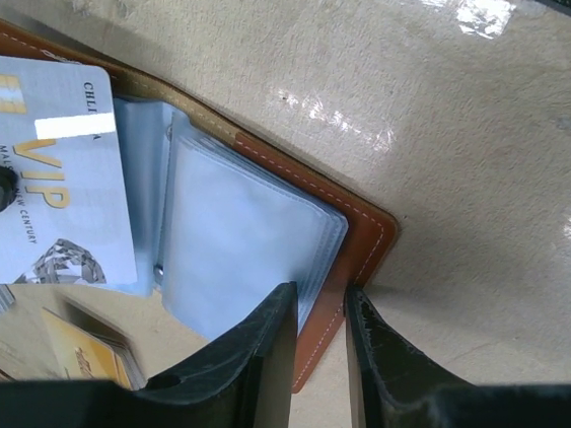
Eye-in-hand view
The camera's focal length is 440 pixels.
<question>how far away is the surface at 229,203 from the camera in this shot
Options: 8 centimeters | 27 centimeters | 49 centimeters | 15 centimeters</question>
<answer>15 centimeters</answer>
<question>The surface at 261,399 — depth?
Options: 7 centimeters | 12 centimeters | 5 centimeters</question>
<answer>7 centimeters</answer>
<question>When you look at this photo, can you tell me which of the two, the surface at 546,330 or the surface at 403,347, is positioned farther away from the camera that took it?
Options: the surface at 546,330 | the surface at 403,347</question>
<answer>the surface at 546,330</answer>
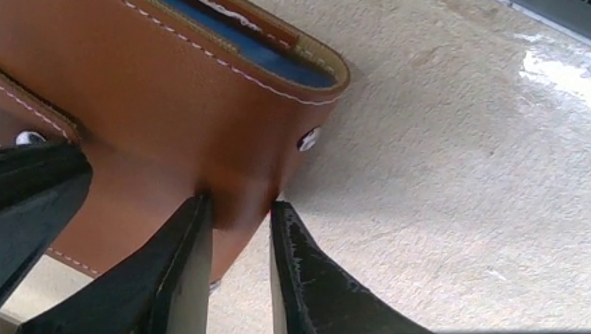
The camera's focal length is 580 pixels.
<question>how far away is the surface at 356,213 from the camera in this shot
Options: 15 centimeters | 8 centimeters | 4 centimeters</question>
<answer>15 centimeters</answer>
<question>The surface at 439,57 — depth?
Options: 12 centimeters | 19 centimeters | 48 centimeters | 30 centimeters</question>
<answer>12 centimeters</answer>
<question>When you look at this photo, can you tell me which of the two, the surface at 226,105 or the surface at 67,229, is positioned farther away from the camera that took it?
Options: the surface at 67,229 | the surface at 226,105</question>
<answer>the surface at 67,229</answer>
